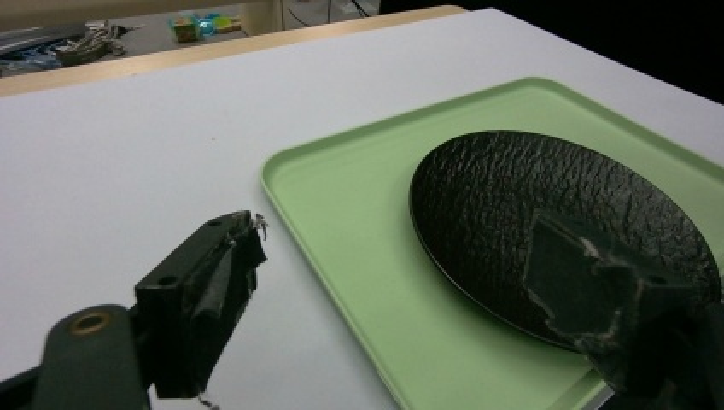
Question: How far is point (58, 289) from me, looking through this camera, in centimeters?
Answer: 23.3 centimeters

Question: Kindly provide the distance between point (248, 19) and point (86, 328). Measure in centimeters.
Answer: 229.0 centimeters

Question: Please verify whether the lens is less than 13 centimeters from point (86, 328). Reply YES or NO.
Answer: YES

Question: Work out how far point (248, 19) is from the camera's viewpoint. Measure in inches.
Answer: 79.5 inches

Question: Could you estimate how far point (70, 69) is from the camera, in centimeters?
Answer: 48.5 centimeters

